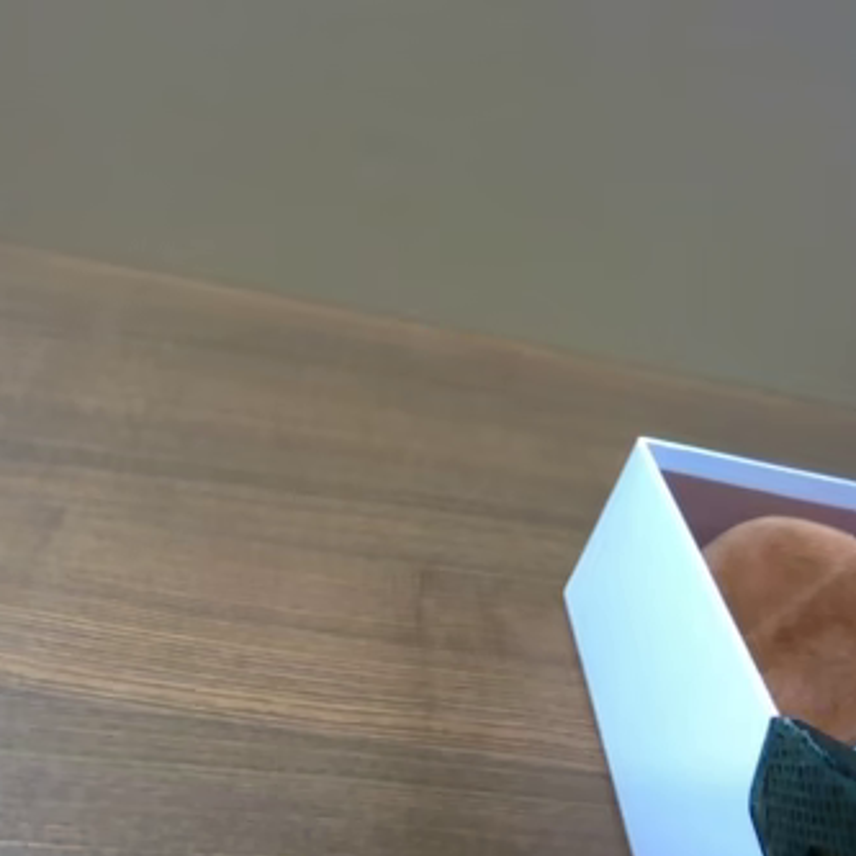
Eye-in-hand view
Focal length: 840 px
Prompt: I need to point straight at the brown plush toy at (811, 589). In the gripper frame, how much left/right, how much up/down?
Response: Right by 17.2 cm, then down by 10.9 cm.

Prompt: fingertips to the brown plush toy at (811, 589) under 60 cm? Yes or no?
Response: Yes.

